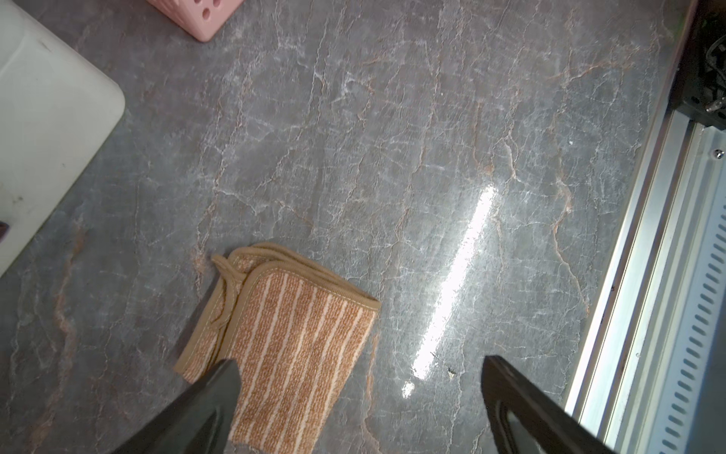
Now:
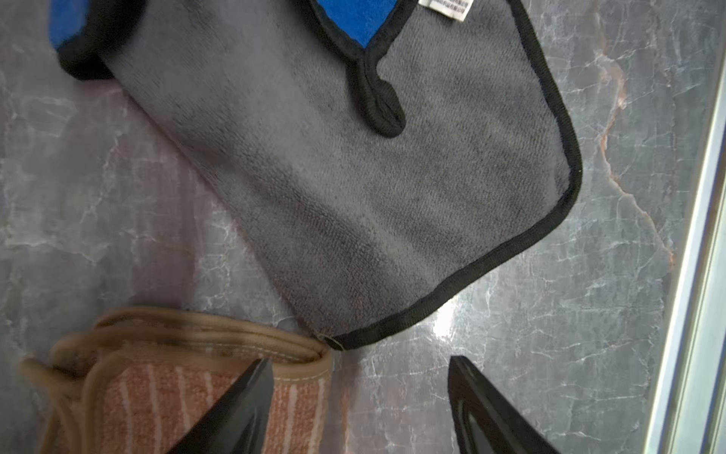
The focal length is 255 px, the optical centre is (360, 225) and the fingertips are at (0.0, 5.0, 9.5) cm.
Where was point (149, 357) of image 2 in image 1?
[289, 270]
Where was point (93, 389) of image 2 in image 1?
[253, 280]
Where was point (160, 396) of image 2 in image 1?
[285, 294]
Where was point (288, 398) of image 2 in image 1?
[356, 314]
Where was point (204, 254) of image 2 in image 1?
[318, 226]
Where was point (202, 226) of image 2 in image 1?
[321, 210]
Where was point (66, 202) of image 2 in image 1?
[252, 176]
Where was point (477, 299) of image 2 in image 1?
[467, 299]
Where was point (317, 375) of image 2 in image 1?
[373, 308]
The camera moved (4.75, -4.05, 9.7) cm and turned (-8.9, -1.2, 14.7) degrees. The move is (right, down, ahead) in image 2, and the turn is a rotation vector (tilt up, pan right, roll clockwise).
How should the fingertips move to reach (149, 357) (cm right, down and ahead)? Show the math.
Match in image 1: (289, 270)
Lens distortion: small
With the camera's turn undone = (289, 270) rotated by (8.9, 1.2, -14.7) degrees = (304, 246)
Parallax in x = 304 - 149 = 155 px
Pixels from centre = 304 - 360 = -56 px
Depth = (focal length * move right - pixels from centre * move ahead) / parallax = (255 * 4.75 - (-56) * 9.7) / 155 = (1211.25 - (-543.2)) / 155 = 1754.45 / 155 = 11.3 cm
Right of the camera ≈ -9.4 cm
Down from the camera ≈ 5.5 cm
Offset = (right, down, depth) - fingertips = (-9.4, 5.5, 11.3) - (0.0, 5.0, 9.5) = (-9.4, 0.5, 1.8) cm
Between the fingers? no
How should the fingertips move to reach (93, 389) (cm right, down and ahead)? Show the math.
Match in image 1: (253, 280)
Lens distortion: small
With the camera's turn undone = (253, 280) rotated by (8.9, 1.2, -14.7) degrees = (274, 263)
Parallax in x = 274 - 93 = 181 px
Pixels from centre = 274 - 360 = -86 px
Depth = (focal length * move right - pixels from centre * move ahead) / parallax = (255 * 4.75 - (-86) * 9.7) / 181 = (1211.25 - (-834.2)) / 181 = 2045.45 / 181 = 11.3 cm
Right of the camera ≈ -11.9 cm
Down from the camera ≈ 6.9 cm
Offset = (right, down, depth) - fingertips = (-11.9, 6.9, 11.3) - (0.0, 5.0, 9.5) = (-11.9, 1.9, 1.8) cm
Between the fingers? no
